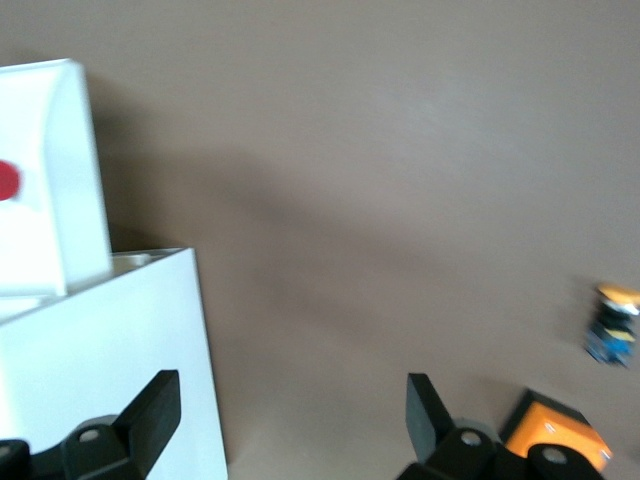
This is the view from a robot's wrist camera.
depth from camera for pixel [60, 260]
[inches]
approximately 12.9 inches
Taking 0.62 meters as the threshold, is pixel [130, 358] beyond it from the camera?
no
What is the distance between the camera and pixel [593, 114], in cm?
approximately 39.4 centimeters
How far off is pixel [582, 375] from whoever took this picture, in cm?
approximately 45.1 centimeters
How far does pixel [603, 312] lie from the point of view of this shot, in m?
approximately 0.423 meters
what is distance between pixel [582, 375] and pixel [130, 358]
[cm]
approximately 50.2 centimeters
